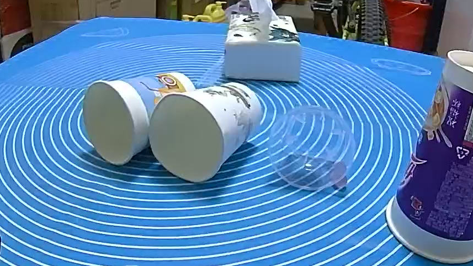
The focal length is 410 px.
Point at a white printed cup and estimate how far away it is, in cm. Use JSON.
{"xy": [198, 127], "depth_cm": 28.6}
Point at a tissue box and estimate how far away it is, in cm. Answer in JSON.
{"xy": [256, 53], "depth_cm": 45.7}
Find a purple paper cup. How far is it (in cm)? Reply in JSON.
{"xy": [440, 212], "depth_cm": 24.0}
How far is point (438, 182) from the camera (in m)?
0.23
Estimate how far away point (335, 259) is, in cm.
25.1
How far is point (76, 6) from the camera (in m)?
1.01
